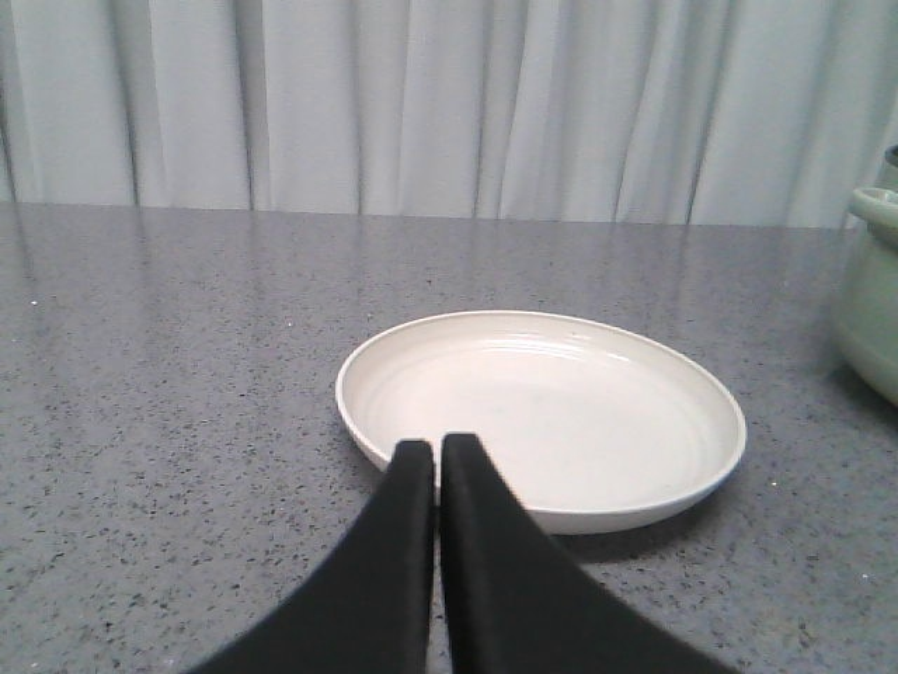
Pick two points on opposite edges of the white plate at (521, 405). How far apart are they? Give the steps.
Real span ≈ 19.3 cm
Endpoints: (362, 345), (721, 482)
Span in the image = √((721 - 362)² + (482 - 345)²) = 384 px
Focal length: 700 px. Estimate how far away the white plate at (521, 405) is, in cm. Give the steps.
Distance = focal length × real span / span in the image = 700 × 19.3 / 384 = 35.2 cm
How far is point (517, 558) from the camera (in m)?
0.079
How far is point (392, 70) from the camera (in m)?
0.731
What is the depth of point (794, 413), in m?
0.390
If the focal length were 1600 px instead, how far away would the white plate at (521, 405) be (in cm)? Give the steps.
Distance = focal length × real span / span in the image = 1600 × 19.3 / 384 = 80.4 cm
